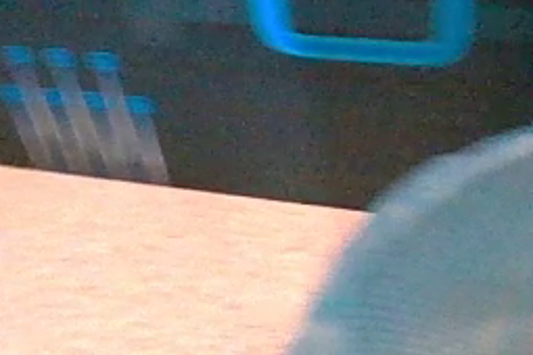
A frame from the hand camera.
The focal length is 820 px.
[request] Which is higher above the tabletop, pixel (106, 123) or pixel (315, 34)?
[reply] pixel (315, 34)
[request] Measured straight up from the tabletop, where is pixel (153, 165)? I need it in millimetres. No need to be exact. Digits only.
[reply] 21
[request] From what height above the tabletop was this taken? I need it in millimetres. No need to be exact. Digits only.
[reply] 467
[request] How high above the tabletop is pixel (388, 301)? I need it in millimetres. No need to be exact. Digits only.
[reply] 267
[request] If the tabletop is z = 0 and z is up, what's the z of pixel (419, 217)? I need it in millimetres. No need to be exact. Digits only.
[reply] 280
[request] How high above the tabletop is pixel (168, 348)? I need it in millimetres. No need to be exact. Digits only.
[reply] 0
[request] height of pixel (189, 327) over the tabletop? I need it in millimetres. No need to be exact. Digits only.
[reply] 0
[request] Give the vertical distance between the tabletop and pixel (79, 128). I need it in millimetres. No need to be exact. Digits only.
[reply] 52
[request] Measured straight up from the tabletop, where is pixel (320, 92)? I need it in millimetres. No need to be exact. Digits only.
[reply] 111
